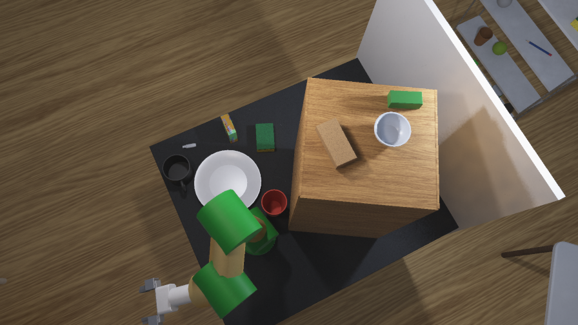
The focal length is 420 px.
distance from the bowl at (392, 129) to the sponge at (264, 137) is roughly 61 centimetres
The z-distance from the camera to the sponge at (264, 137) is 149 centimetres.
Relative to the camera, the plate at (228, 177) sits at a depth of 147 centimetres.
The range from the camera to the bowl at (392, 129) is 97 centimetres.
